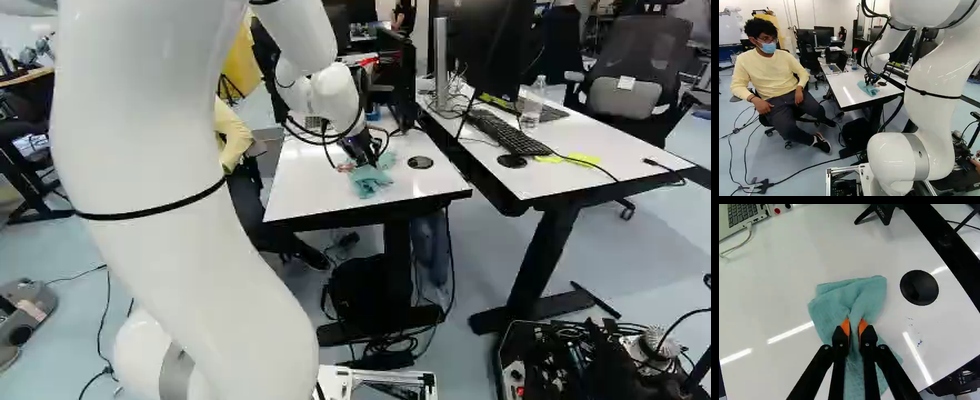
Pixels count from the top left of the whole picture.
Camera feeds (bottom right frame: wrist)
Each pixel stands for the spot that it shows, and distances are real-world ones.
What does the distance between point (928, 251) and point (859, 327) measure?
27.3 cm

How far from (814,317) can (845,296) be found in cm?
7.9

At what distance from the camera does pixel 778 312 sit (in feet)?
0.729

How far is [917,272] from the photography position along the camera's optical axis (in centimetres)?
23.5

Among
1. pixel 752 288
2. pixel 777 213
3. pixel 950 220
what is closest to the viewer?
pixel 752 288

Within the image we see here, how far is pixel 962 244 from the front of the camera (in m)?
0.247

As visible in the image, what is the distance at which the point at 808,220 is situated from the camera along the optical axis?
11.10 inches

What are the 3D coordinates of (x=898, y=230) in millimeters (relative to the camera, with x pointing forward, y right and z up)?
(266, 124, 208)

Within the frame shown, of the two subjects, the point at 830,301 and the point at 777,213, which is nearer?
the point at 830,301

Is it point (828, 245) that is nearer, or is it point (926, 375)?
point (926, 375)

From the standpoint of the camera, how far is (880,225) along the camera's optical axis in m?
0.271

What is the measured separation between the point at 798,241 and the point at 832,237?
0.095m

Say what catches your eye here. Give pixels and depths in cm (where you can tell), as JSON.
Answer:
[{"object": "towel", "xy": [870, 296], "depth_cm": 19.6}, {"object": "round black disc", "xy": [919, 287], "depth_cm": 22.6}, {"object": "laptop", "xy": [741, 221]}, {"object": "black stand", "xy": [880, 212], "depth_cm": 21.3}]

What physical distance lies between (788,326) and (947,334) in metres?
0.342

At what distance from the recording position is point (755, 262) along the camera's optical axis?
0.832 feet

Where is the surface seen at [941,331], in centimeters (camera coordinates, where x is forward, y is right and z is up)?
(20.4, 18.6, -5.4)

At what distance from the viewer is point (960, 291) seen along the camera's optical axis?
22.3 cm

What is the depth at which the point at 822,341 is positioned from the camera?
19.3cm
